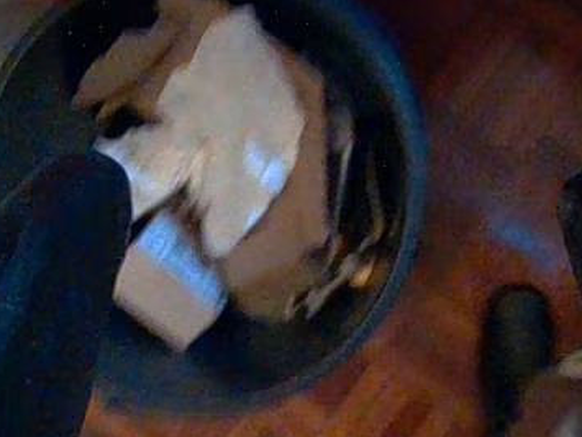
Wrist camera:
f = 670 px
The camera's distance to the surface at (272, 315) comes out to 47.2 cm.
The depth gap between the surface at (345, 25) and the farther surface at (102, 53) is 6.8 cm.
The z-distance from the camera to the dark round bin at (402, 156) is 38.7 cm.
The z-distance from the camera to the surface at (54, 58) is 40.9 cm.
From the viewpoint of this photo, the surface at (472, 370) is 62.7 cm away.
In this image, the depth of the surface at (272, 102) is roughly 41.4 cm.
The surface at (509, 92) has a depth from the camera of 60.9 cm.
